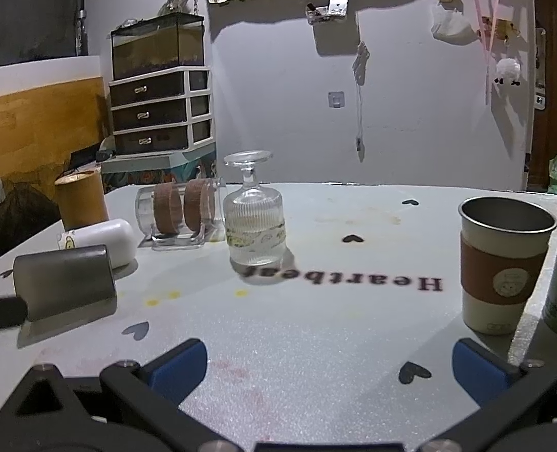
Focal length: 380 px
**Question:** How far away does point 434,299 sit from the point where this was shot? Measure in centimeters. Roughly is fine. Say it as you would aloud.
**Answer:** thirty-four centimetres

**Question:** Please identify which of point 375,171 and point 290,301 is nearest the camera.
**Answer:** point 290,301

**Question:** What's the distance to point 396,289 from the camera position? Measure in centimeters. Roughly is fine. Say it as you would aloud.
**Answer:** thirty-seven centimetres

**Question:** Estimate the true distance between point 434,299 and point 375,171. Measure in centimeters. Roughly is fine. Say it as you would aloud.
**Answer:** one hundred one centimetres

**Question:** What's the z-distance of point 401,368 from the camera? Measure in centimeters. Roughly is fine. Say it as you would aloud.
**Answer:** twenty-seven centimetres

